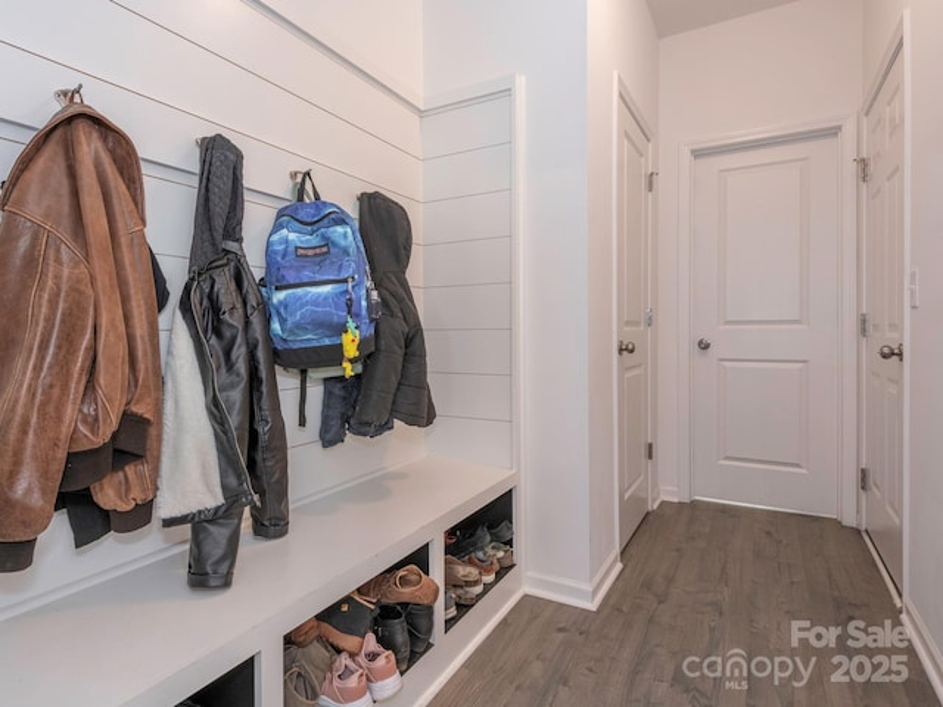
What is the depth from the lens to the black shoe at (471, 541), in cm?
188.7
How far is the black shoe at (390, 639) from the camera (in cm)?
133.2
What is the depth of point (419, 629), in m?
1.408
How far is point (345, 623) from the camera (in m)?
1.252
